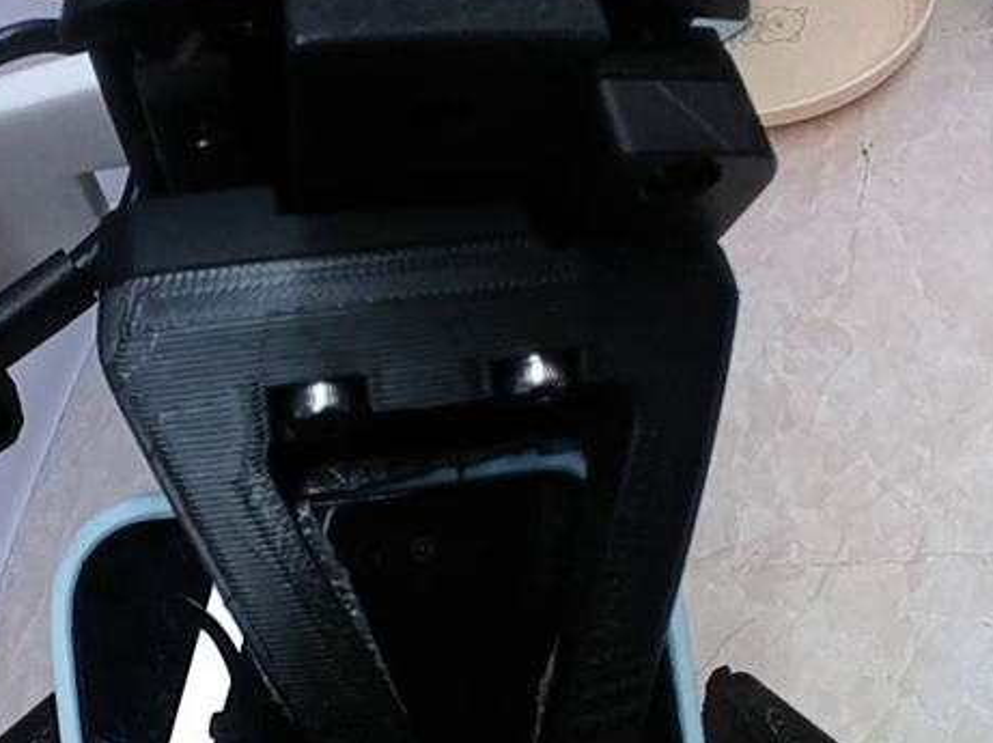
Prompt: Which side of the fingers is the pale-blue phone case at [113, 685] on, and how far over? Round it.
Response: 0.03 meters to the left

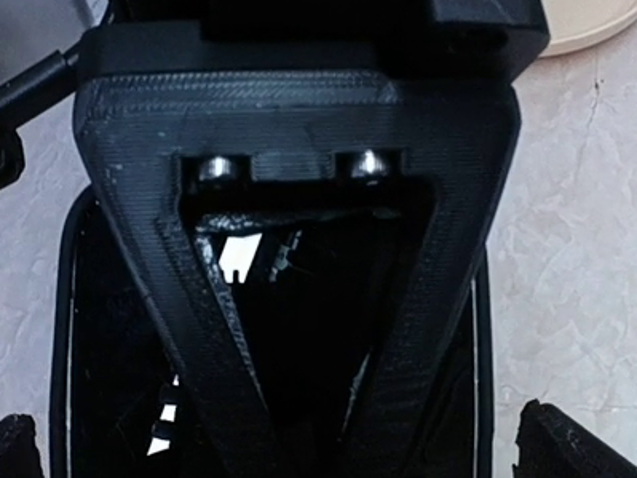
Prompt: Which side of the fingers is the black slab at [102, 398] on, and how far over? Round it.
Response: 0.03 meters to the left

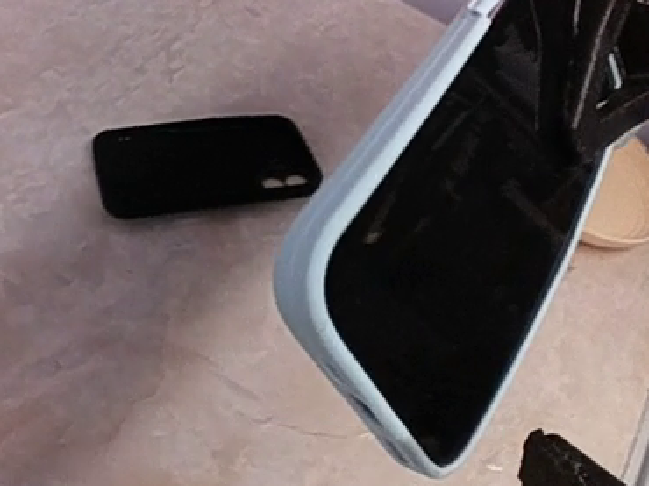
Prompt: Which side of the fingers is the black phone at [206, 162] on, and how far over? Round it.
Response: 0.03 meters to the left

